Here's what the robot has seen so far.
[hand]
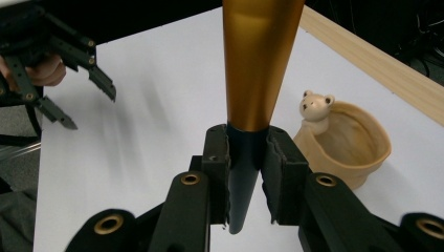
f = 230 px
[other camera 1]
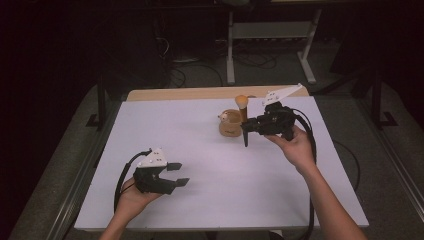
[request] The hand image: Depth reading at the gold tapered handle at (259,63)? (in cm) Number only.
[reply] 6.5
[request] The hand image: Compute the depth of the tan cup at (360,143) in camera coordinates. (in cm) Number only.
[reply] 23.7
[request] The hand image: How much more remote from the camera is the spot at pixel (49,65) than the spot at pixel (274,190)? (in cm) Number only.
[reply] 19.0
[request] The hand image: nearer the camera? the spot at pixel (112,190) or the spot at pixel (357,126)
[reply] spot at pixel (357,126)
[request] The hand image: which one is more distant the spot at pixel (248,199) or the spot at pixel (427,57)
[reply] spot at pixel (427,57)
